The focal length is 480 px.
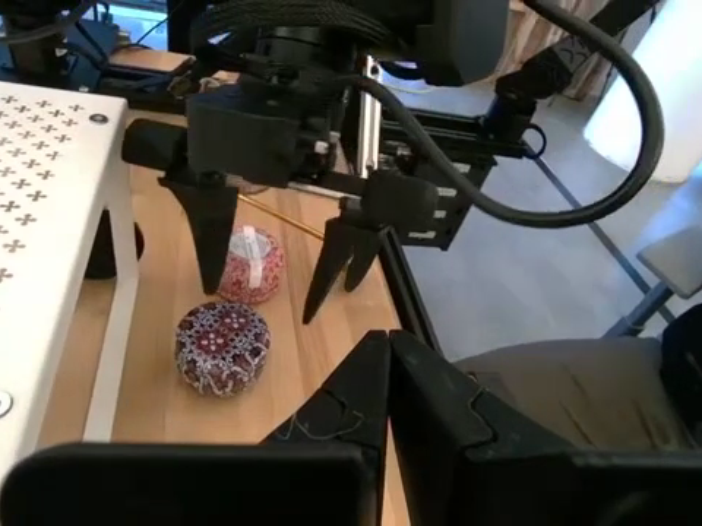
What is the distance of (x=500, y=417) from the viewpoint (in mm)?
66

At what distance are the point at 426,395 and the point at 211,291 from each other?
26.9cm

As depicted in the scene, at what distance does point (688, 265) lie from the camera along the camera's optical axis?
2.424 feet

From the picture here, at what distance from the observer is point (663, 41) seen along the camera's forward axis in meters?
2.73

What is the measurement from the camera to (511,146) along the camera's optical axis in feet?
2.34

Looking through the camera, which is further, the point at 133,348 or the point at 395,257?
the point at 395,257

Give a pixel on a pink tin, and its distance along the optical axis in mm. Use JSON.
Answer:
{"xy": [252, 266], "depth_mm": 374}

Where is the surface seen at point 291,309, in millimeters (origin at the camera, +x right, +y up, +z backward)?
(-50, -39, -401)

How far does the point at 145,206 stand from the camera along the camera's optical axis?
44.7cm

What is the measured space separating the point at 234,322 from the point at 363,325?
12.2 centimetres

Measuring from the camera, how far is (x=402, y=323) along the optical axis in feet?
1.41

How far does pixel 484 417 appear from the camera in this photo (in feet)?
0.21

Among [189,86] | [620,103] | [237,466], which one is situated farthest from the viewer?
[620,103]

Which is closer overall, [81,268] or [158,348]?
[81,268]

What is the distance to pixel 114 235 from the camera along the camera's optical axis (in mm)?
323

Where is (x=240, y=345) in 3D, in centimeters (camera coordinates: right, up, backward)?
(-7.4, -5.5, -31.5)

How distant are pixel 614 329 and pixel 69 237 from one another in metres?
0.95

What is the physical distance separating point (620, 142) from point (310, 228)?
10.489 ft
